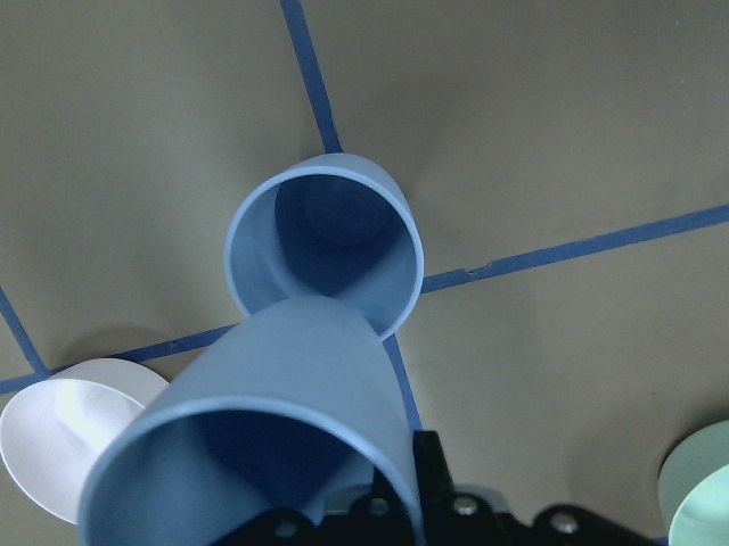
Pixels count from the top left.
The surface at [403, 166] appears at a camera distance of 29 centimeters.
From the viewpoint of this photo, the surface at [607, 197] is 29 centimeters away.
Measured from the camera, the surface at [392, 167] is 29 centimeters away.
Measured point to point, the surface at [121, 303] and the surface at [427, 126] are 22 centimeters apart.
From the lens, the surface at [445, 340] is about 33 centimeters away.
